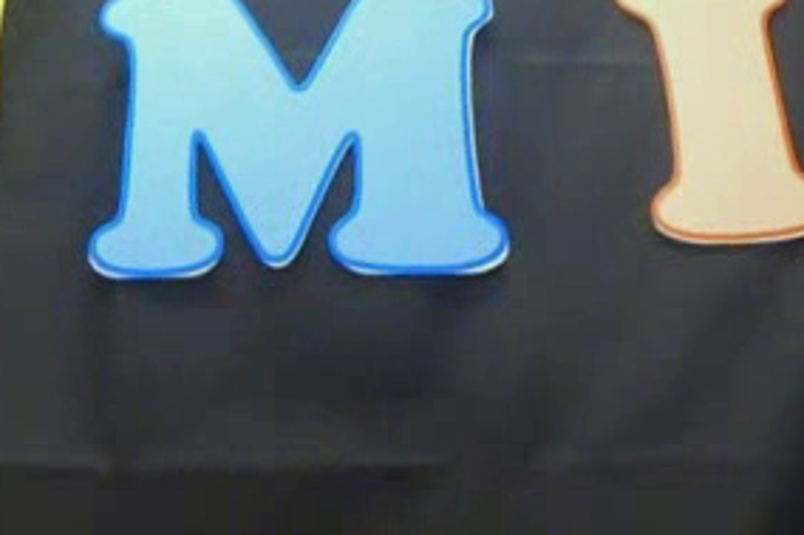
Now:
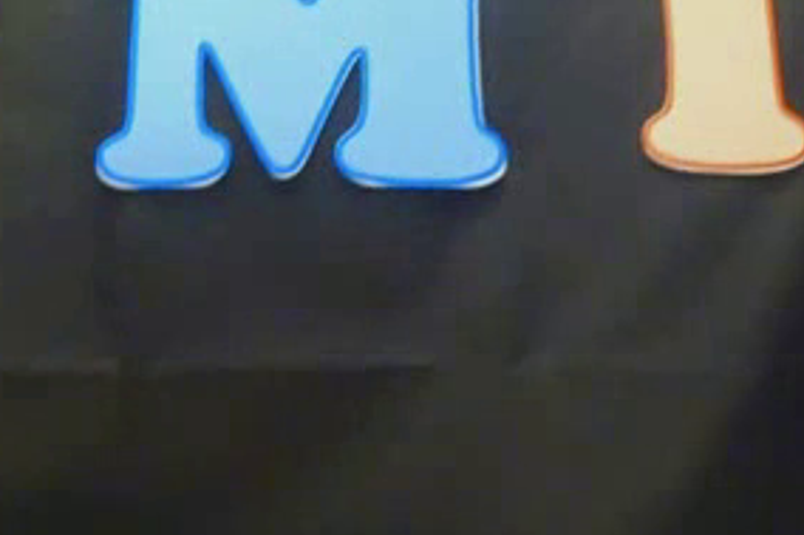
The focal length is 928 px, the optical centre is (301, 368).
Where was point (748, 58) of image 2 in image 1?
[756, 124]
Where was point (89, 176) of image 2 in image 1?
[83, 266]
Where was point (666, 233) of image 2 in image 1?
[684, 314]
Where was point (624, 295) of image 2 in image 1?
[645, 379]
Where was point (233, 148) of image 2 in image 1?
[226, 237]
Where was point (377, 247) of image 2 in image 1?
[377, 337]
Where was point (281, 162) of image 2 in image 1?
[275, 250]
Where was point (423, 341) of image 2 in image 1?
[428, 433]
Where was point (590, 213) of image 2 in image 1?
[600, 297]
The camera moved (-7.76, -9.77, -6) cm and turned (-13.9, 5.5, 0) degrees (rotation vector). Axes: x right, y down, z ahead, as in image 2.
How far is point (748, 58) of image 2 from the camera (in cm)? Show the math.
In image 1: (756, 124)
Lens distortion: too large to triangulate
Depth by eye ≈ 76.5 cm
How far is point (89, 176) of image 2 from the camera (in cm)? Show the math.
In image 1: (83, 266)
Lens distortion: too large to triangulate
Depth by eye ≈ 79.2 cm
